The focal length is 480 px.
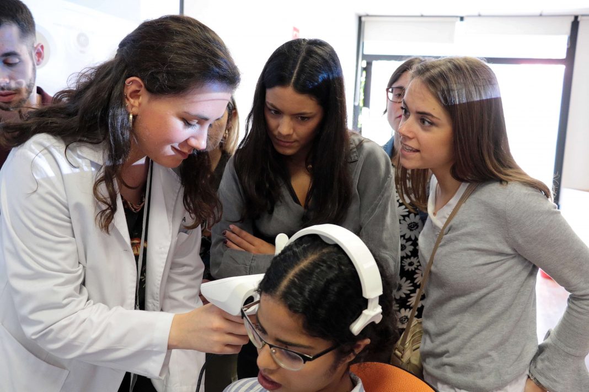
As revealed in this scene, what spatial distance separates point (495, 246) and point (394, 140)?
841mm

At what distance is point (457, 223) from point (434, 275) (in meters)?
0.15

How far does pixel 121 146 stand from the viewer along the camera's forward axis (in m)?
1.07

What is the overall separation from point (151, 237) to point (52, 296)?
30 centimetres

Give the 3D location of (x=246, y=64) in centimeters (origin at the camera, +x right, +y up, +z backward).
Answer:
(-36, 97, -353)

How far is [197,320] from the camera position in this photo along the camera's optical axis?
1.00 m

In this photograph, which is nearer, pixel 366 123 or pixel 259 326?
pixel 259 326

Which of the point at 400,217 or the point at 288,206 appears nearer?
the point at 288,206

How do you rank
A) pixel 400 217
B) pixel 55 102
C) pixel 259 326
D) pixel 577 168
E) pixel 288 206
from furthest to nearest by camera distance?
pixel 577 168, pixel 400 217, pixel 288 206, pixel 55 102, pixel 259 326

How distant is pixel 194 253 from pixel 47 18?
0.96 metres

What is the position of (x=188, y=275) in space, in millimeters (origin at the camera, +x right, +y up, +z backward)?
(-298, -224, -1344)

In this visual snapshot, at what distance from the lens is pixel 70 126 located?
3.47ft

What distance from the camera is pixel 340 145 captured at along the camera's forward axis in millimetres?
1400

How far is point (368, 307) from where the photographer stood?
32.4 inches

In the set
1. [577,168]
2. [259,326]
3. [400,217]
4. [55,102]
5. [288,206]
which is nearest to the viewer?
[259,326]

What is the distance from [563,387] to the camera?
45.2 inches

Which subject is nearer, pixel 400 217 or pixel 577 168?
pixel 400 217

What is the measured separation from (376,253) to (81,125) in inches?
32.5

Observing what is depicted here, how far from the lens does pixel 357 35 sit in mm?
7082

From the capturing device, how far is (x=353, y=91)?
7234 mm

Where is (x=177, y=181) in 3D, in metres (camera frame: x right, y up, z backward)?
(-0.32, 0.04, -1.31)

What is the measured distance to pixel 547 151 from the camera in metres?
6.79

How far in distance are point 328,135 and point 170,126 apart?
50 centimetres
